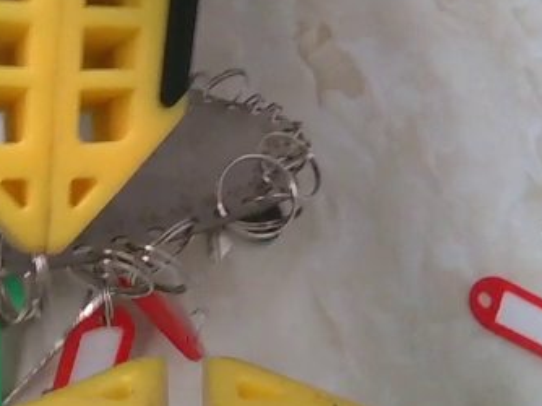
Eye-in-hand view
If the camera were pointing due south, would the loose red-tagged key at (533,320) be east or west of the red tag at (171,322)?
West.

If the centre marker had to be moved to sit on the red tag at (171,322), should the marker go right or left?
Left.

